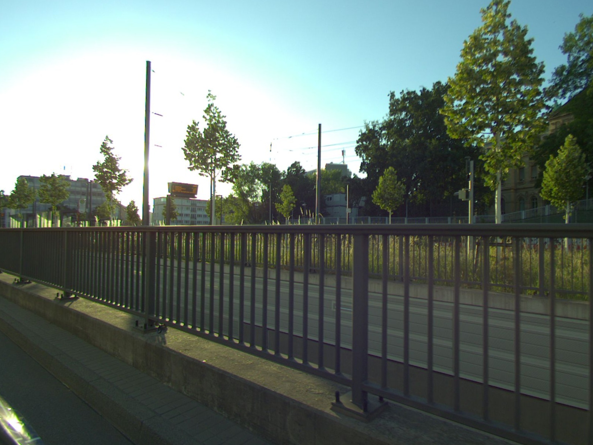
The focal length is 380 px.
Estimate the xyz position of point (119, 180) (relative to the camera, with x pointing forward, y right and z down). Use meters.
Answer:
(21.35, -10.03, -2.28)

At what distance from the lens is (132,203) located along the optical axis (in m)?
52.7

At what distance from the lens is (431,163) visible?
4479cm

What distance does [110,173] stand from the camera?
70.5 feet

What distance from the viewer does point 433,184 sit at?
144 feet

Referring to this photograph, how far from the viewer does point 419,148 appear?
4811 cm

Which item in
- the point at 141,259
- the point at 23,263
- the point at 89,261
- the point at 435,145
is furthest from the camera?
the point at 435,145

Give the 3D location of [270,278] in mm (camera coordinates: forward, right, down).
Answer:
(9943, -692, 1437)

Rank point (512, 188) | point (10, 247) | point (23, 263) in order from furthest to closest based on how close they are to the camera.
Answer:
point (512, 188) → point (10, 247) → point (23, 263)

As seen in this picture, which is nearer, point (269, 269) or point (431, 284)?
point (431, 284)

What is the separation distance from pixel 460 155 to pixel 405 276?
4087 cm

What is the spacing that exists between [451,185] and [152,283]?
147ft

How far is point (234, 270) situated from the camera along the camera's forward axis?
11.0 meters

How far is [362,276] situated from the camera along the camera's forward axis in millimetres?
8793

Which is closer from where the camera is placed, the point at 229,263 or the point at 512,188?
the point at 229,263

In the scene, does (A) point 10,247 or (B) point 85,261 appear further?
(A) point 10,247

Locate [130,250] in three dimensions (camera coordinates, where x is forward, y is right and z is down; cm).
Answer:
(395, -173, 28)

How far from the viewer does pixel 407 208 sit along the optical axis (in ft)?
159

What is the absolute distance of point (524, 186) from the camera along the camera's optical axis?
68.4 meters

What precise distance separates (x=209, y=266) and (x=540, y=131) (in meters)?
9.52

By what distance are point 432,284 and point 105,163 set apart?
2014cm

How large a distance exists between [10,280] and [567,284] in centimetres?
1030

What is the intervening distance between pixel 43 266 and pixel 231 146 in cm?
928
